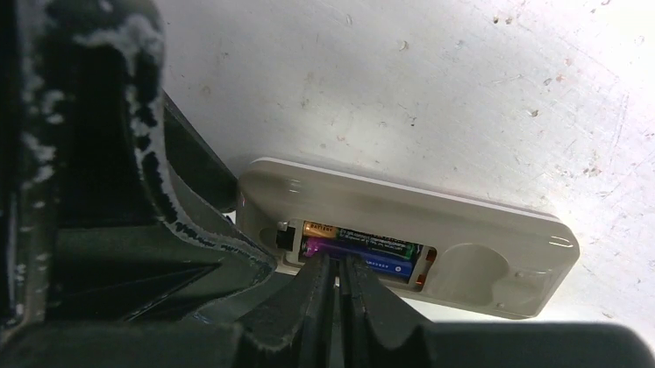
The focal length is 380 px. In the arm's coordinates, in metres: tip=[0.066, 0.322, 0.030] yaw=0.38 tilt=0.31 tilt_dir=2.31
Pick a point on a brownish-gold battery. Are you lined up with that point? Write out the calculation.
Brownish-gold battery: at (316, 230)
Where the gripper would land: (335, 256)
Error right in the image ≈ -0.007 m
Error up in the image ≈ 0.012 m
Image right, in the arm's axes = (cos(yaw), sin(yaw)) = (cos(0.38), sin(0.38)) = (0.929, 0.371)
Image up, in the arm's axes = (-sin(yaw), cos(yaw)) = (-0.371, 0.929)
Move = error right × image right + error up × image up = -0.007 × (0.929, 0.371) + 0.012 × (-0.371, 0.929) = (-0.011, 0.009) m
Goal = tip + move = (0.066, 0.322) + (-0.011, 0.009) = (0.055, 0.331) m
Length of the move = √((-0.011)² + 0.009²) = 0.014 m
Lined up (within 0.02 m)? 0.014 < 0.02, so yes
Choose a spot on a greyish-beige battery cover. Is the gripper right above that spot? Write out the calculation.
Greyish-beige battery cover: at (497, 258)
Where the gripper would land: (335, 256)
Error right in the image ≈ 0.061 m
Error up in the image ≈ 0.005 m
Image right, in the arm's axes = (cos(yaw), sin(yaw)) = (cos(0.38), sin(0.38)) = (0.929, 0.371)
Image up, in the arm's axes = (-sin(yaw), cos(yaw)) = (-0.371, 0.929)
Move = error right × image right + error up × image up = 0.061 × (0.929, 0.371) + 0.005 × (-0.371, 0.929) = (0.055, 0.027) m
Goal = tip + move = (0.066, 0.322) + (0.055, 0.027) = (0.121, 0.349) m
Length of the move = √(0.055² + 0.027²) = 0.061 m
Lined up (within 0.02 m)? 0.061 ≥ 0.02, so no
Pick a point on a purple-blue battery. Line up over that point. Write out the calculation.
Purple-blue battery: at (388, 266)
Where the gripper would land: (335, 256)
Error right in the image ≈ 0.021 m
Error up in the image ≈ -0.002 m
Image right, in the arm's axes = (cos(yaw), sin(yaw)) = (cos(0.38), sin(0.38)) = (0.929, 0.371)
Image up, in the arm's axes = (-sin(yaw), cos(yaw)) = (-0.371, 0.929)
Move = error right × image right + error up × image up = 0.021 × (0.929, 0.371) + (-0.002) × (-0.371, 0.929) = (0.020, 0.006) m
Goal = tip + move = (0.066, 0.322) + (0.020, 0.006) = (0.086, 0.328) m
Length of the move = √(0.020² + 0.006²) = 0.021 m
Already lined up (within 0.02 m)? 0.021 ≥ 0.02, so no
